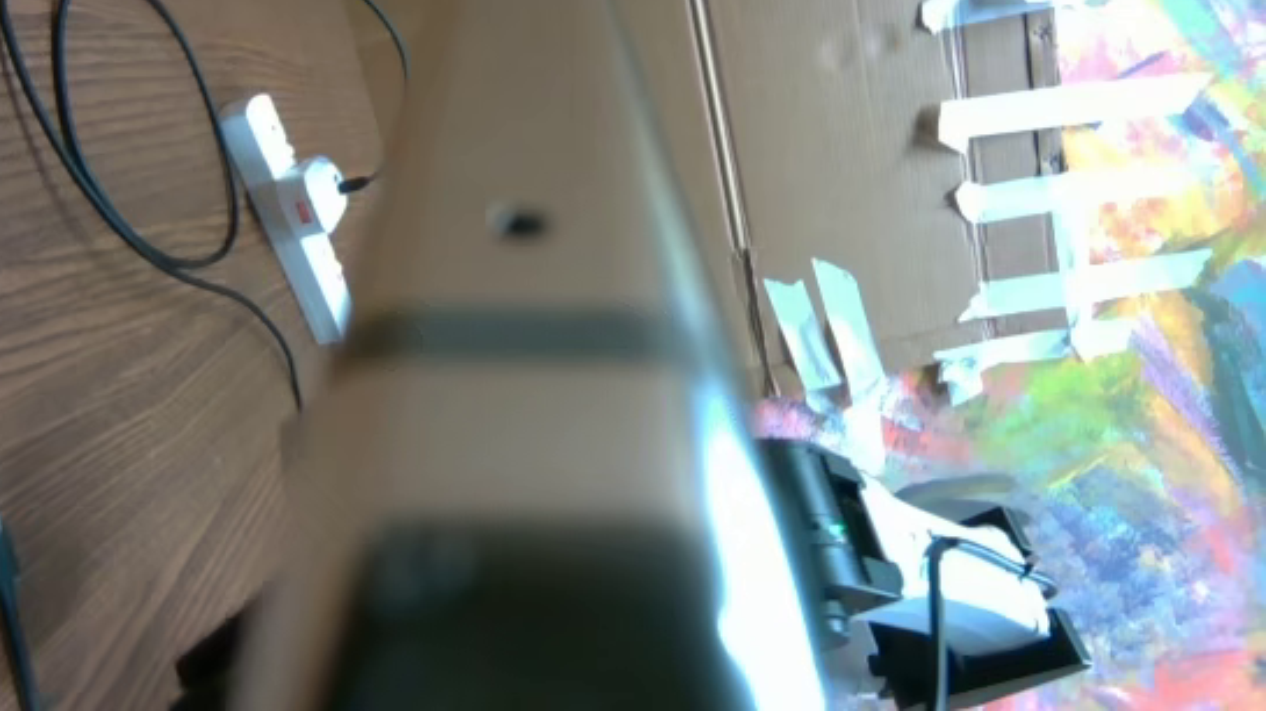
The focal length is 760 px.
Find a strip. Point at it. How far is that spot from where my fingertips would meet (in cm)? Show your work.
Where the fingertips would meet: pixel (517, 561), depth ≈ 9.5 cm
Strip: pixel (1067, 105), depth ≈ 96.5 cm
Forward = object depth - fingertip depth = 96.5 - 9.5 = 87.0 cm
Right of the fingertips ≈ 70.2 cm
Down from the fingertips ≈ -27.8 cm
Distance = sqrt(forward^2 + right^2 + down^2) = sqrt(87.0^2 + 70.2^2 + (-27.8)^2) = 115.2 cm
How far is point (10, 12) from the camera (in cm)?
35.2
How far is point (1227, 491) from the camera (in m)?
1.08
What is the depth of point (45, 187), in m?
0.35
